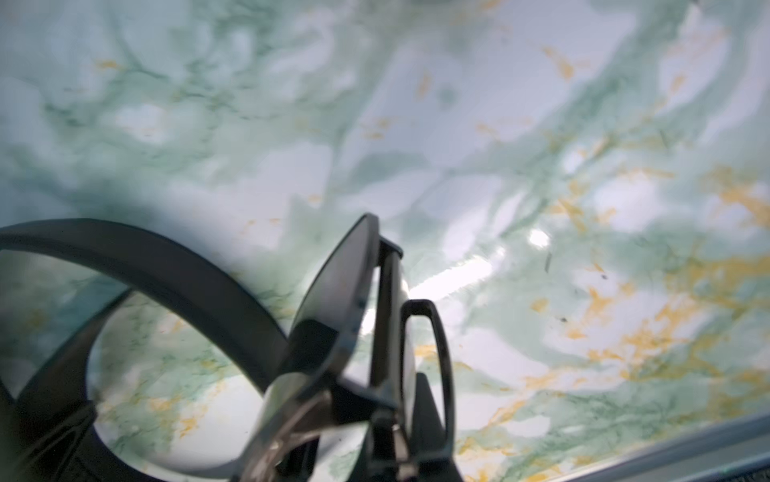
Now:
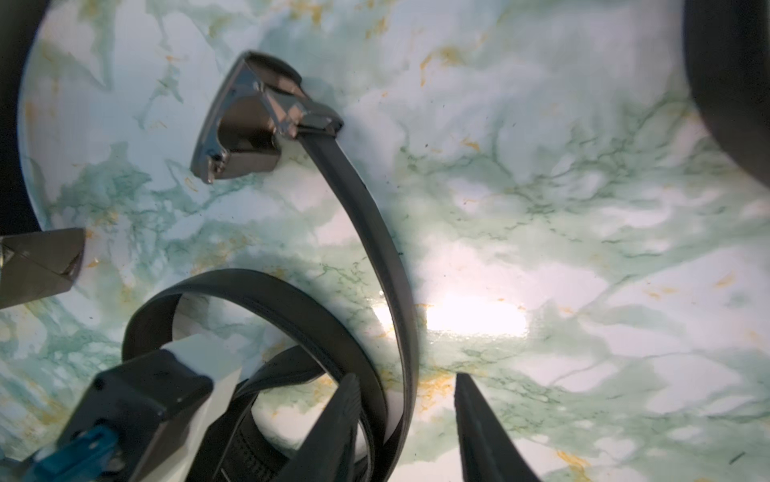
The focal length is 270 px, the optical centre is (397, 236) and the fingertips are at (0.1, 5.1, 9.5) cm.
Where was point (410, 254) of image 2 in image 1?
[139, 221]
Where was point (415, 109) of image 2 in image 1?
[27, 53]
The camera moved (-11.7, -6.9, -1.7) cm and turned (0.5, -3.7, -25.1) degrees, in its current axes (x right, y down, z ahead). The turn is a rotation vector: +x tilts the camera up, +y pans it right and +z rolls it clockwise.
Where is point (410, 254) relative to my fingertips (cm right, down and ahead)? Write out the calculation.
In image 1: (139, 221)
Lens distortion: small
With the camera's turn undone = (139, 221) rotated by (-0.5, 3.7, 25.1) degrees = (198, 126)
Parallax in x = 198 - 410 = -212 px
Pixels from centre = 198 - 397 = -199 px
Depth = (focal length × move right - pixels from centre × move ahead) / parallax = (270 × (-11.7) - (-199) × (-1.7)) / (-212) = (-3159 - 338.3) / (-212) = -3497.3 / (-212) = 16.5 cm
Right of the camera = (x - centre x) × depth / focal length = (410 - 397) × 16.5 / 270 = 0.8 cm
Down from the camera = (y - centre y) × depth / focal length = (254 - 236) × 16.5 / 270 = 1.1 cm
From the fingertips = (right, down, depth) - fingertips = (0.8, 1.1, 16.5) - (0.1, 5.1, 9.5) = (0.7, -4.0, 7.0) cm
Would closing now pinch that exact spot? no
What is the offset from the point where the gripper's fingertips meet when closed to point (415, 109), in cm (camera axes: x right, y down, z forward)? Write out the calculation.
In image 1: (27, 53)
Lens distortion: small
With the camera's turn undone = (27, 53) rotated by (-0.5, 3.7, 25.1) degrees = (175, -56)
Parallax in x = 175 - 415 = -240 px
Pixels from centre = 175 - 397 = -222 px
Depth = (focal length × move right - pixels from centre × move ahead) / parallax = (270 × (-11.7) - (-222) × (-1.7)) / (-240) = (-3159 - 377.4) / (-240) = -3536.4 / (-240) = 14.7 cm
Right of the camera ≈ 1.0 cm
Down from the camera ≈ -6.5 cm
From the fingertips = (right, down, depth) - fingertips = (1.0, -6.5, 14.7) - (0.1, 5.1, 9.5) = (0.9, -11.6, 5.2) cm
Would closing now pinch that exact spot? no
